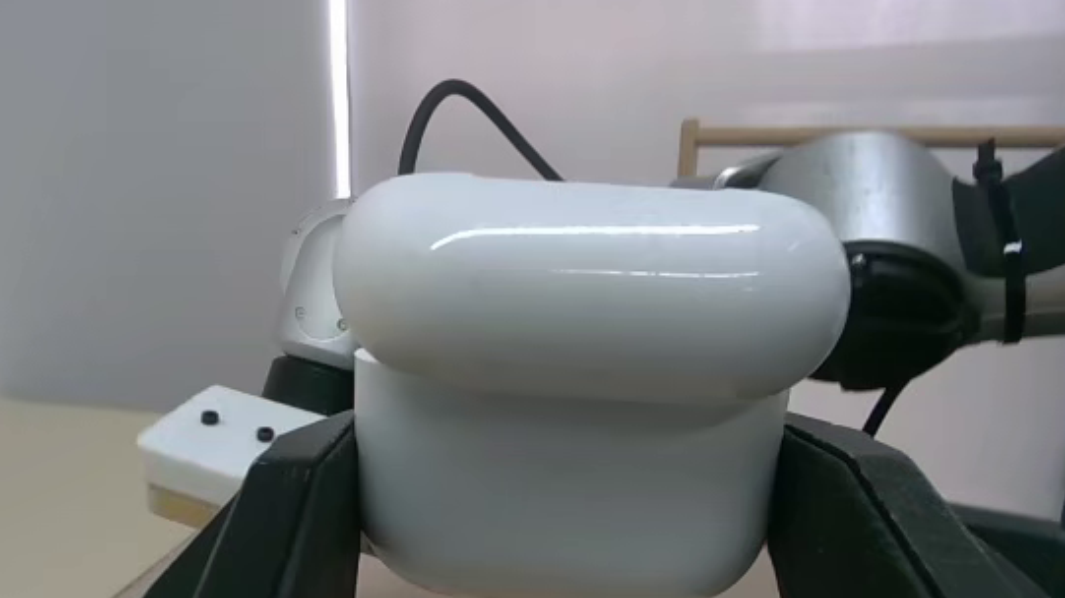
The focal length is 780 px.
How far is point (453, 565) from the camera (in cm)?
9.3
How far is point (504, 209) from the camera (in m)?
0.08
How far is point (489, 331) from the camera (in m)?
0.07
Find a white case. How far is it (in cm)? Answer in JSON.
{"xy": [585, 384], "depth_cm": 7.9}
